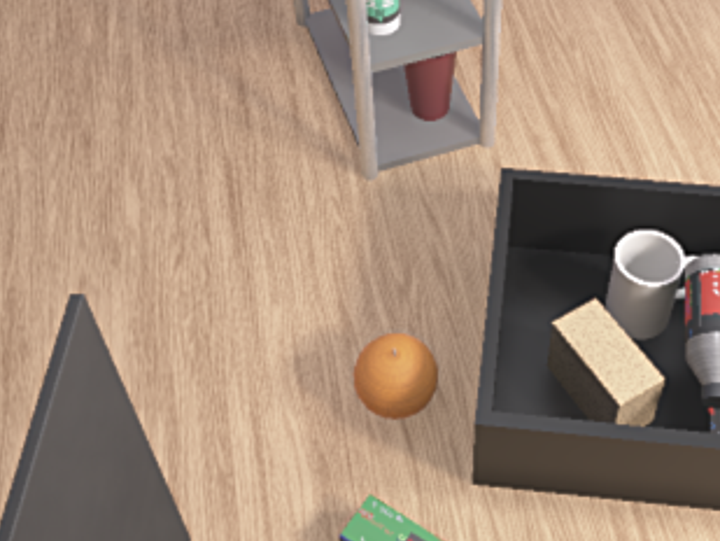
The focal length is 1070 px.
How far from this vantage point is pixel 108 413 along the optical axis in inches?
26.00

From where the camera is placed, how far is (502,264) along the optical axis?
1.045m

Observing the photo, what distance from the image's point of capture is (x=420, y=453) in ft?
3.499

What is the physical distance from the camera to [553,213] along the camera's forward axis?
114.3 centimetres

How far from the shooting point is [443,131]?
130.1cm

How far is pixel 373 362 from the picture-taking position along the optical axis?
1045mm

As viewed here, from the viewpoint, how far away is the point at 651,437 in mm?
927

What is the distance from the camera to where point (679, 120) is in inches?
51.38

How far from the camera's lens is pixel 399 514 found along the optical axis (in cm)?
99.3
